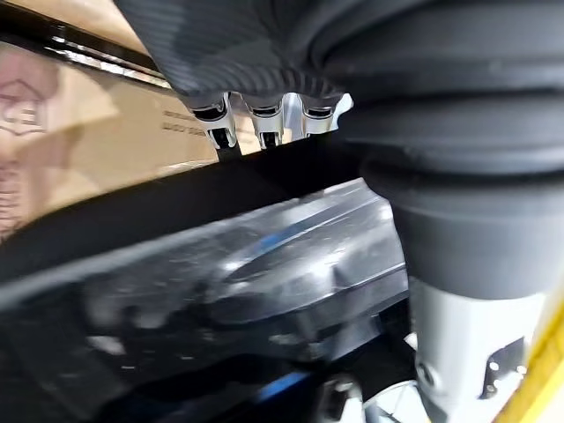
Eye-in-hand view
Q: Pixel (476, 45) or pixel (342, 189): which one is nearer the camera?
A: pixel (476, 45)
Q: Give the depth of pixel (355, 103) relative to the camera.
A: 0.061 metres
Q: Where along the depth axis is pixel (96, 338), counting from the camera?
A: 0.109 metres
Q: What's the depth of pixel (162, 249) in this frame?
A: 0.102 metres
